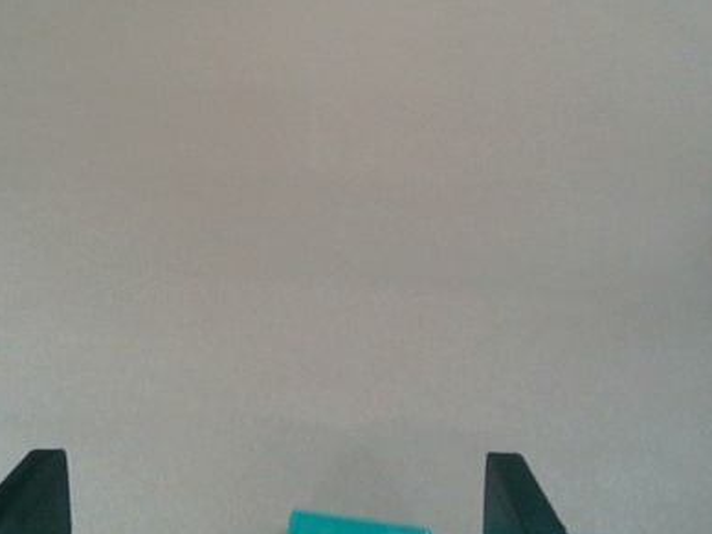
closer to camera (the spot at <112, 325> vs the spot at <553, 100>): spot at <112, 325>
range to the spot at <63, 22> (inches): 15.5
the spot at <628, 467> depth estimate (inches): 10.1
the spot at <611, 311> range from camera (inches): 11.6
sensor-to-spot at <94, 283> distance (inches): 11.6
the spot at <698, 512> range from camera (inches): 9.8
